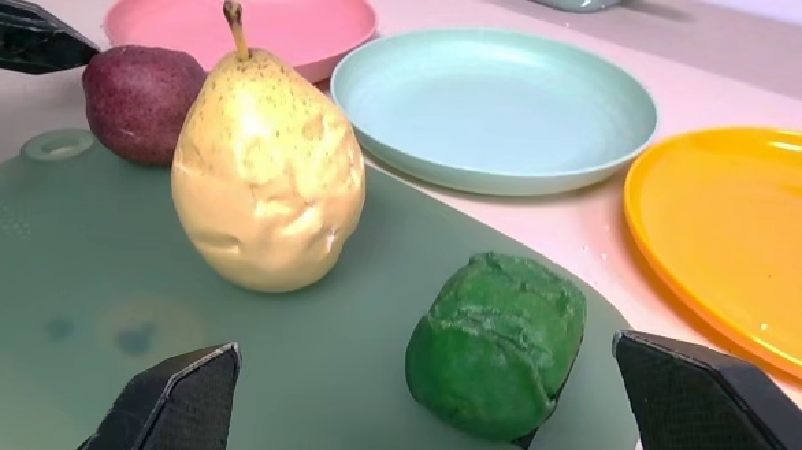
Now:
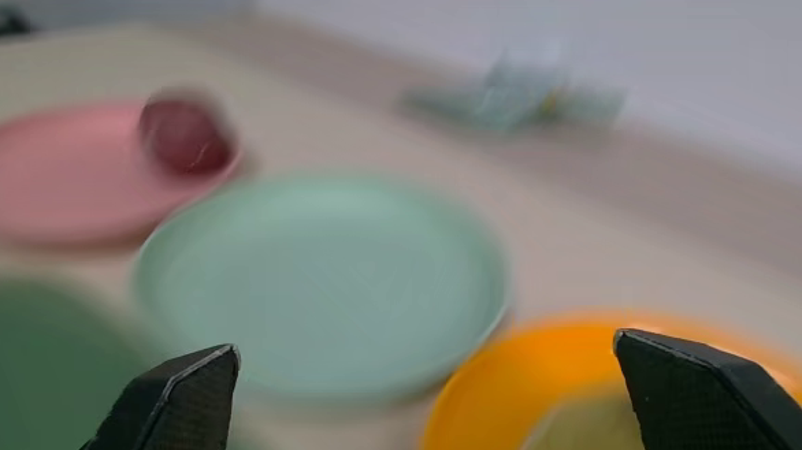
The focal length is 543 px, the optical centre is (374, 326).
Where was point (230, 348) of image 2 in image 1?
on the gripper
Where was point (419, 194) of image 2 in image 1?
[537, 44]
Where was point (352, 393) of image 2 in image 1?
[533, 181]
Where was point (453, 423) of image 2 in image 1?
[627, 194]
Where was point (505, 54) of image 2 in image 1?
out of view
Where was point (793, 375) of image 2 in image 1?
out of view
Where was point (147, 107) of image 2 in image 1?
out of view
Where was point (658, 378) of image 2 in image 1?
on the gripper
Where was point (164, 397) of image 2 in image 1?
on the gripper
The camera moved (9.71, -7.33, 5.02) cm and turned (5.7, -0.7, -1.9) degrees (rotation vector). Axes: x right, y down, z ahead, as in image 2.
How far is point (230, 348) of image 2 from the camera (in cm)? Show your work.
Same point in image 1: it moves with the camera, so can't triangulate
Estimated depth ≈ 9.6 cm
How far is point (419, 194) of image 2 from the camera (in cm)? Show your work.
Same point in image 1: (537, 44)
Lens distortion: small
Corrected for the turn = (537, 44) rotated by (-5.7, 0.7, 1.9) degrees = (545, 114)
Shift in x = 545 − 419 = 126 px
Pixels from centre = 545 − 374 = 171 px
Depth = (focal length × move right − pixels from centre × move ahead) / shift = (543 × 9.71 − 171 × 5.02) / 126 = (5272.53 − 858.42) / 126 = 4414.11 / 126 = 35.0 cm
